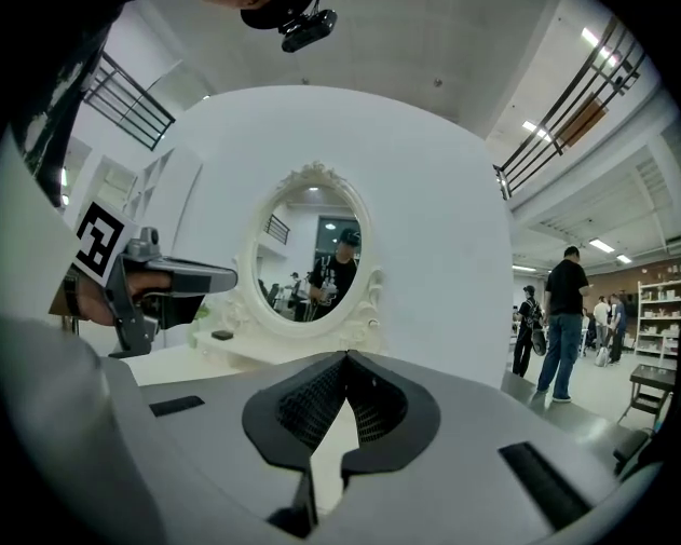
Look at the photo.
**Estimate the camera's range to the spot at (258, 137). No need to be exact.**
Roughly 74 cm.

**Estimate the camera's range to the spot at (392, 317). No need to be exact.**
Roughly 52 cm.

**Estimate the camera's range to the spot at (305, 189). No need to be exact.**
Roughly 64 cm.

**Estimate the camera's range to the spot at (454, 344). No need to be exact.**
Roughly 49 cm.

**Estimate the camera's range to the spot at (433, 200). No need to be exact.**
Roughly 57 cm.

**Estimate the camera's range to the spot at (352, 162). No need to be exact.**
Roughly 62 cm.

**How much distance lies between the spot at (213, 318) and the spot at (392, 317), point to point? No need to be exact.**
~73 cm

